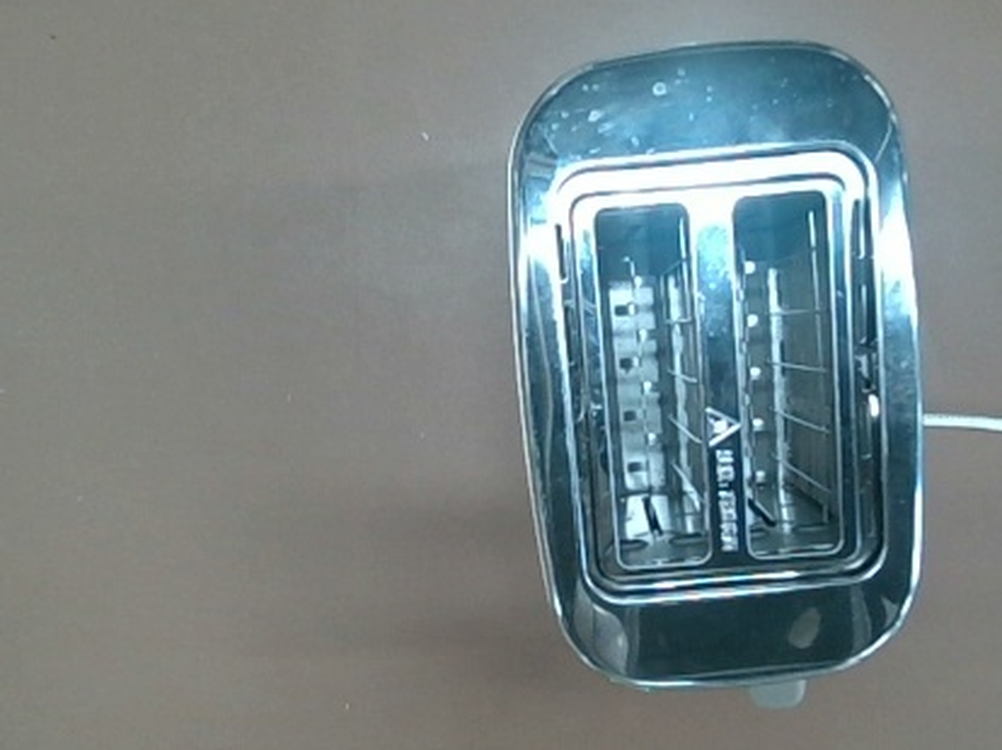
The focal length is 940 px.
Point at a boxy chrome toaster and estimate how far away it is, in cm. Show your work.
Position in the image: (715, 293)
Opposite edges: (696, 46), (741, 683)
Size in the image = sqrt((741 - 696)**2 + (683 - 46)**2) = 639 px
Actual size ~ 24.7 cm
Distance from the camera = focal length * actual size / size in the image = 940 * 24.7 / 639 = 36.3 cm
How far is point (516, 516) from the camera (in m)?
0.555
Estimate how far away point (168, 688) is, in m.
0.573
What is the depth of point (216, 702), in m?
0.574
